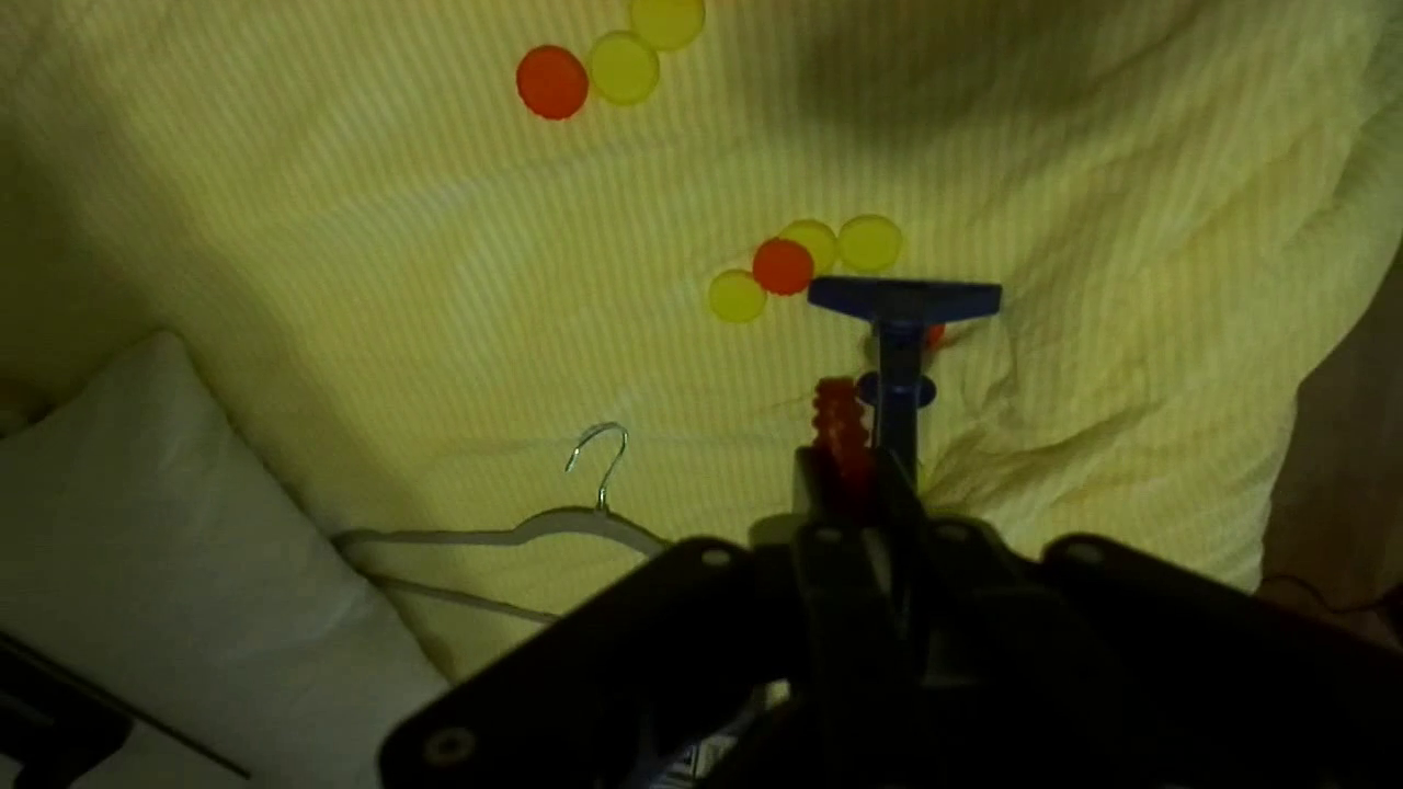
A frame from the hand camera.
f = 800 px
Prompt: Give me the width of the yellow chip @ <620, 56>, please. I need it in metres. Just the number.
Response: 0.032

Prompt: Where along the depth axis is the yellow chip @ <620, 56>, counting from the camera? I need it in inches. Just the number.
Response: 14.1

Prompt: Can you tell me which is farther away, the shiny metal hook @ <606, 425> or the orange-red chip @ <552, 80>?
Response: shiny metal hook

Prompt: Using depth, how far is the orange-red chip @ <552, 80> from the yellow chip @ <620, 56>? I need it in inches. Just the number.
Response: 1.4

